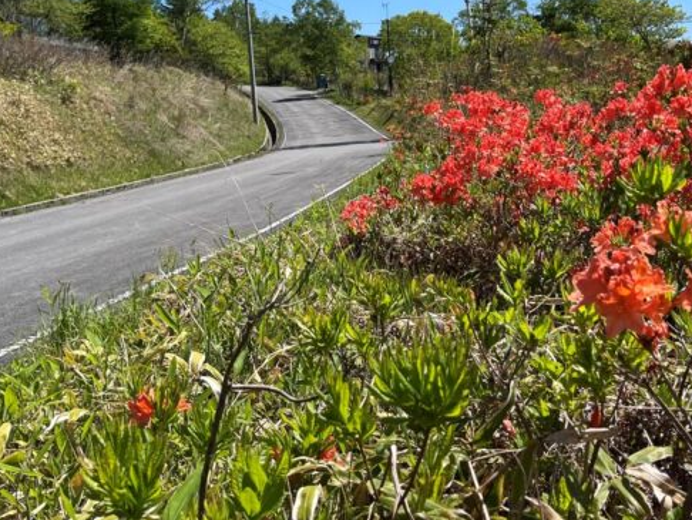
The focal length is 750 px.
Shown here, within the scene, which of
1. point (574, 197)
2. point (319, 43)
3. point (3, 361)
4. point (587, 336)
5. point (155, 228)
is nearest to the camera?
point (587, 336)

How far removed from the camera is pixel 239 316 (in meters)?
2.92

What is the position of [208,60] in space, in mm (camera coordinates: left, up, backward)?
(7374, 10735, -39485)

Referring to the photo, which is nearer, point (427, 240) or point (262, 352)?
point (262, 352)

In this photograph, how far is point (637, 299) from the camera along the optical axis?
1.17 meters

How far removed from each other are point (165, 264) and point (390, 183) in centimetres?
223

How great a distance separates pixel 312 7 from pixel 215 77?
34752mm

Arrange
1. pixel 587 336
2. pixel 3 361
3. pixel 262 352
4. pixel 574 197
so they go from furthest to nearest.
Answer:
pixel 3 361 → pixel 574 197 → pixel 262 352 → pixel 587 336

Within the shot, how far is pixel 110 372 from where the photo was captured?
266cm

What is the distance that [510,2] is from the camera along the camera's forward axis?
888 inches

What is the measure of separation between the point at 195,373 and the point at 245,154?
23.3 m

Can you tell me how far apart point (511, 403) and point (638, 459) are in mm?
221

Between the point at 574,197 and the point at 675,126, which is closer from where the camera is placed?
the point at 675,126

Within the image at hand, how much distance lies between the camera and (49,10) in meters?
47.5

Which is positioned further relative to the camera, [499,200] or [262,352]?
[499,200]

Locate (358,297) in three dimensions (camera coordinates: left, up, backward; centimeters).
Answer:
(-5, -14, -302)

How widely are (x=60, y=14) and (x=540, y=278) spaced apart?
165 ft

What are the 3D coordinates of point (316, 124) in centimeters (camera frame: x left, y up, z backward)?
(146, 677, -3687)

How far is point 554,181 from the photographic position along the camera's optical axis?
3.45m

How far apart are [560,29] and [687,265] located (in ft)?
153

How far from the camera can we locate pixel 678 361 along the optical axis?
2.06m

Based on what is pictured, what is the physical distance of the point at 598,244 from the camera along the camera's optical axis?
2111 millimetres

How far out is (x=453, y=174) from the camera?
3.79 meters
